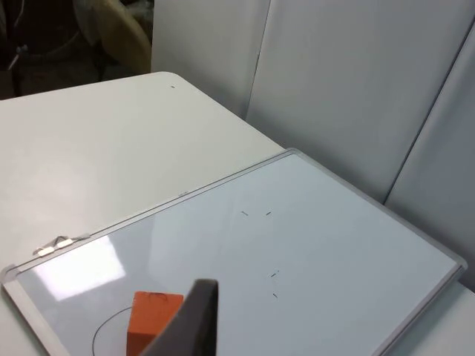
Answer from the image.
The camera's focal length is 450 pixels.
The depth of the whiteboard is 0.685 meters.
